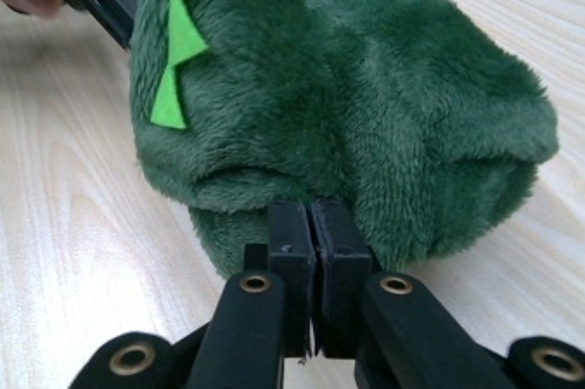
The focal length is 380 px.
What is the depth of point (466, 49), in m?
0.119
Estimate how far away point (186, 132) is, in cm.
11.4
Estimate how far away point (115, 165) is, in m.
0.194
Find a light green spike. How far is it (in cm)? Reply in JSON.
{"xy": [170, 108], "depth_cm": 11.3}
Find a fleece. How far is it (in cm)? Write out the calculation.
Pixel: (348, 99)
Opposite edges: (134, 133), (556, 133)
Size in pixels = 556 - 134 = 422 px
Real size ≈ 12.6 cm
Depth = focal length × real size / size in pixels = 380 × 12.6 / 422 = 11.3 cm
